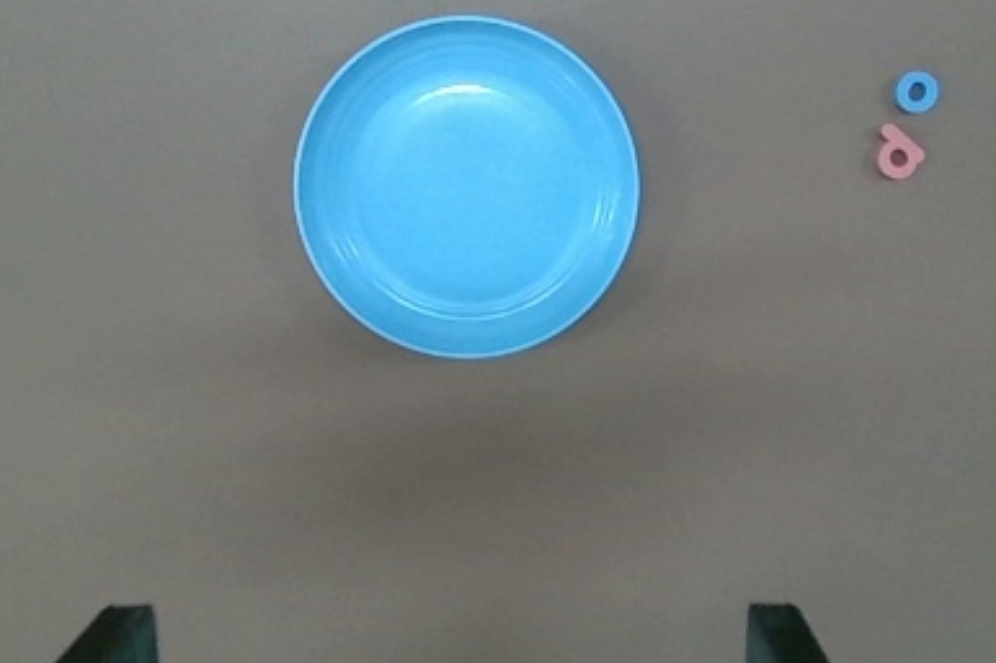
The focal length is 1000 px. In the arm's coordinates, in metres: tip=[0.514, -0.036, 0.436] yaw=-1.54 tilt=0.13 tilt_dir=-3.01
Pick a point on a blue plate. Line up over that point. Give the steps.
Blue plate: at (468, 187)
Where the gripper would land: (490, 195)
Gap right in the image: about -0.014 m
Gap up in the image: about 0.005 m
Image right, in the arm's axes = (cos(yaw), sin(yaw)) = (cos(-1.54), sin(-1.54)) = (0.031, -1.000)
Image up, in the arm's axes = (-sin(yaw), cos(yaw)) = (1.000, 0.031)
Move = gap right * image right + gap up * image up = -0.014 * (0.031, -1.000) + 0.005 * (1.000, 0.031) = (0.005, 0.014) m
Target = tip + move = (0.514, -0.036) + (0.005, 0.014) = (0.519, -0.022) m
Distance to move = sqrt(0.005^2 + 0.014^2) = 0.015 m
Lined up before moving (within 0.02 m)? 0.015 < 0.02, so yes
